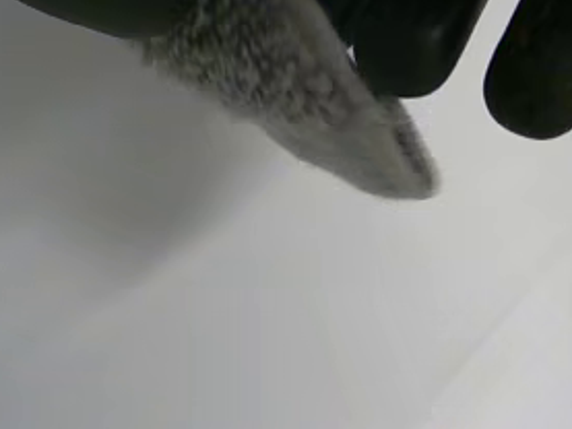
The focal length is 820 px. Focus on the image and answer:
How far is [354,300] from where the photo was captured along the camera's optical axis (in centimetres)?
30.7

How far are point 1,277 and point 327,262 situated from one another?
0.116 m

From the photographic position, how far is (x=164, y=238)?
0.848 ft

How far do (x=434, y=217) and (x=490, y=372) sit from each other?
7.6cm

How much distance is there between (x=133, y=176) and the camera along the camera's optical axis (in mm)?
251

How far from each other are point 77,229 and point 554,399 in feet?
0.821

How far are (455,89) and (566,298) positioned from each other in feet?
0.390

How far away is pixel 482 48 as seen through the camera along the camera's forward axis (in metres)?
0.362

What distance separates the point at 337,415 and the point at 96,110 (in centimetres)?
14.5

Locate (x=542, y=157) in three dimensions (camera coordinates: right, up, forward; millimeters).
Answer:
(121, 27, 383)

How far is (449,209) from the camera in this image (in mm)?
338

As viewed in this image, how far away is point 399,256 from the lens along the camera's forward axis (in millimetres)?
320

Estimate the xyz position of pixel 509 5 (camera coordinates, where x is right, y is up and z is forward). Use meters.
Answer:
(0.107, 0.100, 0.379)

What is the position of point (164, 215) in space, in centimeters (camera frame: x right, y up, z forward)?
(-3.8, 0.0, 25.8)

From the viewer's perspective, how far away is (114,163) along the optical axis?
247mm

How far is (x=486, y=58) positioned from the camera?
0.363 metres

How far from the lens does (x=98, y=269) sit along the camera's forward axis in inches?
9.75

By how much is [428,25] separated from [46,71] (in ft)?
0.487
